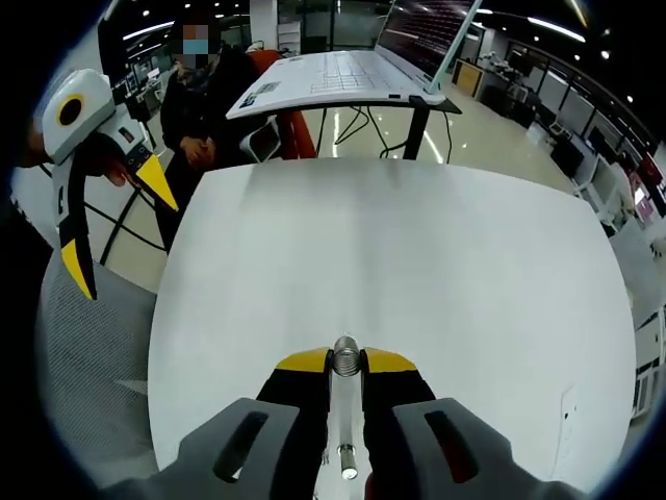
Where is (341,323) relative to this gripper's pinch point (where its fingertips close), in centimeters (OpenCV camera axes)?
(-0.4, 0.8, 9.1)

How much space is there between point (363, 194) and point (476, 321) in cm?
22.9

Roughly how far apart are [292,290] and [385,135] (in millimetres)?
2078

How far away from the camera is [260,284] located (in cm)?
23.5

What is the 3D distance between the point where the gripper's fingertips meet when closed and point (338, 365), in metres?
0.020

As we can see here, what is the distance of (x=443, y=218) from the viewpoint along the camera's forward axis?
293mm

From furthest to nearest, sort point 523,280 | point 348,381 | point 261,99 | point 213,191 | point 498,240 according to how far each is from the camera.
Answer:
point 213,191, point 498,240, point 523,280, point 261,99, point 348,381

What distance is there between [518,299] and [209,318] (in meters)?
0.397

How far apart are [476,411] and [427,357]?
0.096 meters

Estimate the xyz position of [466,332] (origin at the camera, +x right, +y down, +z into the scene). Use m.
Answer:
(0.142, 0.089, 0.210)

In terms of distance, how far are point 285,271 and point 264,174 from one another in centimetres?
18.5

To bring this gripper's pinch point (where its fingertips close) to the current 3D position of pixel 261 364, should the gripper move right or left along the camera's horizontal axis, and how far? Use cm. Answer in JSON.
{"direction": "left", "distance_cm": 8.4}

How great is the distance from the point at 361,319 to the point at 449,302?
0.343ft

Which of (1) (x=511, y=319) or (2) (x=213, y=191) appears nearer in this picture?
(1) (x=511, y=319)

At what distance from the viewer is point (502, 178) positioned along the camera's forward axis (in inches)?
14.29

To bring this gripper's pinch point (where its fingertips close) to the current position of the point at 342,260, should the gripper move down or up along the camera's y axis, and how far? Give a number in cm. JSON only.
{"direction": "up", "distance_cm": 5.5}

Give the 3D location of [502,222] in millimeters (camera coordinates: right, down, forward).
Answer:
(272, -55, 298)

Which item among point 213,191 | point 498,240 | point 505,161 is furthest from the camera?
point 505,161

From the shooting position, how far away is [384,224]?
0.925 ft

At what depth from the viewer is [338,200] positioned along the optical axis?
0.989 ft

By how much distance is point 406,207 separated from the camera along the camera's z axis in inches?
11.79

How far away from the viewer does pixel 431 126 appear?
2.108 meters

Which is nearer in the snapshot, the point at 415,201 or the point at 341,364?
the point at 341,364

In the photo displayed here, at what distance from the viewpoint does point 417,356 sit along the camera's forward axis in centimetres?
19.9

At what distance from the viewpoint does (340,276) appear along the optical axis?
0.798 feet

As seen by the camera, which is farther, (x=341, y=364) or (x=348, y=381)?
(x=348, y=381)

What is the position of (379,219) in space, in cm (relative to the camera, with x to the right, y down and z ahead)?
(5.0, -4.7, 28.7)
